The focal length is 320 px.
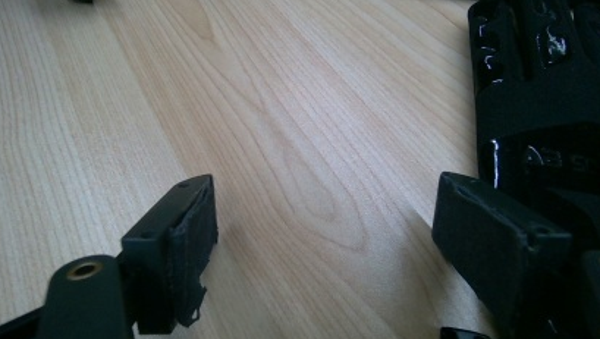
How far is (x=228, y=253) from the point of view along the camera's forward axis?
100 millimetres

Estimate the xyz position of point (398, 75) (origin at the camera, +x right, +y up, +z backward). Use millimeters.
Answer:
(43, 41, -139)

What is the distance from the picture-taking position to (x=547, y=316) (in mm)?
62

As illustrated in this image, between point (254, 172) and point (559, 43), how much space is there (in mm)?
125

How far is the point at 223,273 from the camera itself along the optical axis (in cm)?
9.7

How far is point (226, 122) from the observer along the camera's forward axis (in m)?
0.126

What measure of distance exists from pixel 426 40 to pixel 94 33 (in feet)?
0.525

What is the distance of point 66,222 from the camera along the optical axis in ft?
0.343

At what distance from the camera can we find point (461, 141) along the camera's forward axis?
0.401ft

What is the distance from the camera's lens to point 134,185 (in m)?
0.112

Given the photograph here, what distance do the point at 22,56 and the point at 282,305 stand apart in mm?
162

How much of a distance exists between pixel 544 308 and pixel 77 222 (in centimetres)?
12.9

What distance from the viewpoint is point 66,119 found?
12.7cm

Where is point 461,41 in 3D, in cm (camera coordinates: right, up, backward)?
(7.7, 6.1, -15.1)

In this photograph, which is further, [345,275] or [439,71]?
[439,71]

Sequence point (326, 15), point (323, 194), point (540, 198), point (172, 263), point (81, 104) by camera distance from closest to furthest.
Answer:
point (172, 263) → point (540, 198) → point (323, 194) → point (81, 104) → point (326, 15)

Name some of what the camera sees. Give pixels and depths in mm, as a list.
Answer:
- glove [544,104]: 111 mm

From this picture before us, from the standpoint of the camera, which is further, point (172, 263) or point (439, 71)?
point (439, 71)
